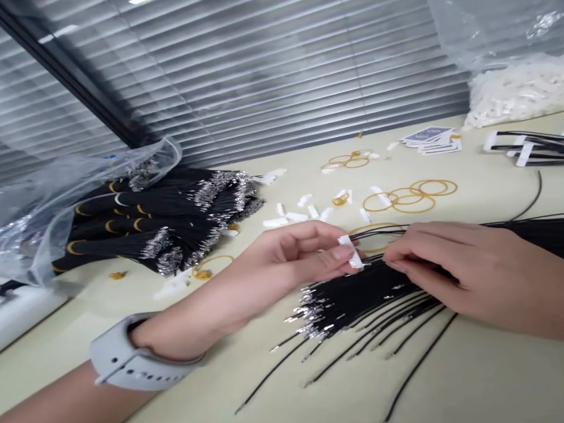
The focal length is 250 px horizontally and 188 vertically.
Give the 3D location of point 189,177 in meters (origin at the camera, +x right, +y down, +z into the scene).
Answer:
(-0.123, -0.061, 0.382)

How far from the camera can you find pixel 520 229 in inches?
6.52

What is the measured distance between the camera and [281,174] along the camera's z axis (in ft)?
1.521

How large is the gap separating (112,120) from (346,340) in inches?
28.70

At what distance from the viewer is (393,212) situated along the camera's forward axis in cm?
25.1

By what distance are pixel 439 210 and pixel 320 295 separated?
16.5 centimetres

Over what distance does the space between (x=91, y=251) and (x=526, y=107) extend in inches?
25.60

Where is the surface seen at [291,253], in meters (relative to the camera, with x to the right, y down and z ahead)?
(0.009, 0.045, 0.196)

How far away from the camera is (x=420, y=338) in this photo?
13.3 cm

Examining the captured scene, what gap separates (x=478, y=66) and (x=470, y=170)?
256 mm

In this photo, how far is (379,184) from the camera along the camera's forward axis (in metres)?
0.307

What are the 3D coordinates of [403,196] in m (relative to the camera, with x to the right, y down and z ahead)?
(0.143, -0.023, 0.270)

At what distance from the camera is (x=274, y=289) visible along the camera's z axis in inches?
5.64

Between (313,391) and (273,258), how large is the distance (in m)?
0.104

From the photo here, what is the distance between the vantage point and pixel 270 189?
42.5 centimetres

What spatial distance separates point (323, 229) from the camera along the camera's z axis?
18.4cm

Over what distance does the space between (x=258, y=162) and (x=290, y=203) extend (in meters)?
0.246

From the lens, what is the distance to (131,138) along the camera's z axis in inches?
26.17
